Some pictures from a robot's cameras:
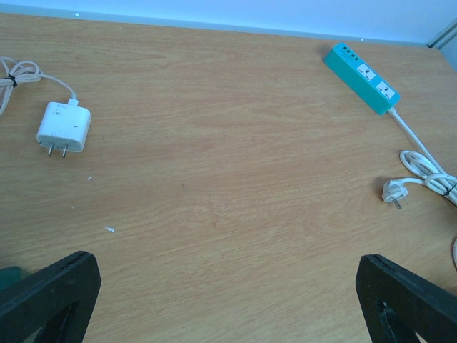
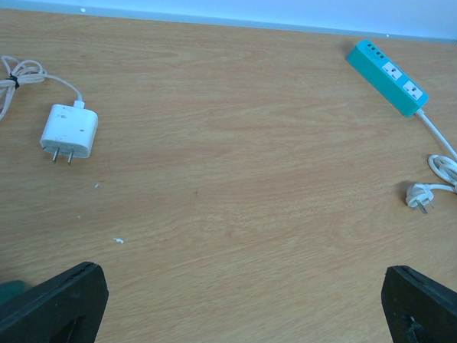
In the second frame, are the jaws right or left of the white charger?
Right
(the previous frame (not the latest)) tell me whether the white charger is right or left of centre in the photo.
Left
